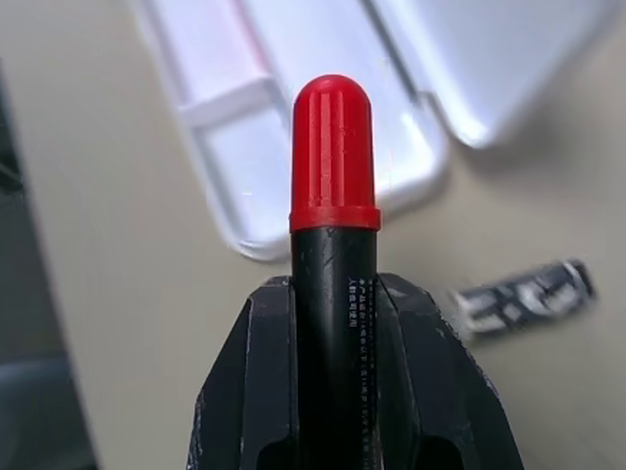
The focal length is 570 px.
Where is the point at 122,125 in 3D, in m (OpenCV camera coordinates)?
(-0.077, -0.044, 0.229)

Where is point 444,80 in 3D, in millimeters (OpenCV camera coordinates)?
(46, -54, 203)

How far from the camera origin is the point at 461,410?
83mm

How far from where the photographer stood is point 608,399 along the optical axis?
7.45 inches

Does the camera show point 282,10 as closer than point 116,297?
No

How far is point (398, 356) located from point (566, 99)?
170 mm

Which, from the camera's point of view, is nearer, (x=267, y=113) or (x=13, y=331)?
(x=267, y=113)

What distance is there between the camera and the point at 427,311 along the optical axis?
0.340 ft

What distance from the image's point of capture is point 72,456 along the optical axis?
35.1 cm

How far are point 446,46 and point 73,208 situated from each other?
152 millimetres

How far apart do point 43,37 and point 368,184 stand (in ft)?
0.624

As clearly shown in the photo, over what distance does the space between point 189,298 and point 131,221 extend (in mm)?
39

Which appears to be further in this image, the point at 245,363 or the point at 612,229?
the point at 612,229

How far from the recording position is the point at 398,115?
21.8 cm

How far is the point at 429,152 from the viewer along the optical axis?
0.687 feet

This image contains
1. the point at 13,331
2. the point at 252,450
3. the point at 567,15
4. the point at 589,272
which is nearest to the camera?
the point at 252,450

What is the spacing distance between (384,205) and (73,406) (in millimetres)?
275

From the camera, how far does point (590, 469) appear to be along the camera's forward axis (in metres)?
0.183

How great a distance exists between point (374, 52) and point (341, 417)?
16.2 cm

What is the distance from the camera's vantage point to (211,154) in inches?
8.70

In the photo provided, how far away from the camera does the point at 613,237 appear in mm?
206

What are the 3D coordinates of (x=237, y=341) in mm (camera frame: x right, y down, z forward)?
(-14, 19, 99)

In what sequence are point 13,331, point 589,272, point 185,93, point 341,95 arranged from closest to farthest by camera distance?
point 341,95
point 589,272
point 185,93
point 13,331
